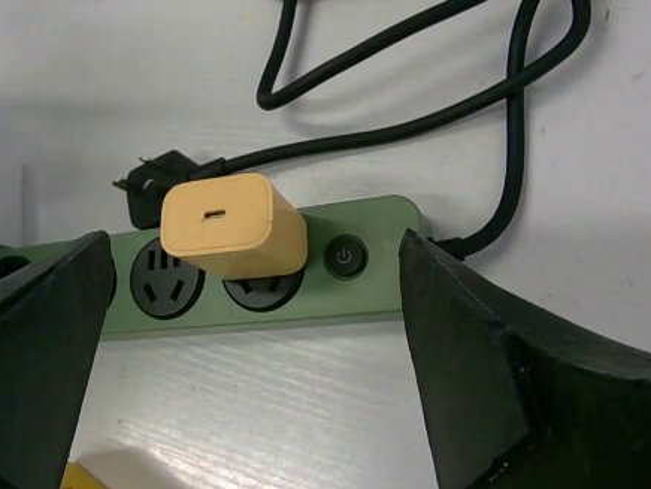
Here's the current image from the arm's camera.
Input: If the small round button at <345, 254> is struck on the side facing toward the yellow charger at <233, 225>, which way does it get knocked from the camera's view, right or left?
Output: right
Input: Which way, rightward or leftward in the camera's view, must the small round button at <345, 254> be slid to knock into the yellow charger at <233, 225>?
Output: leftward
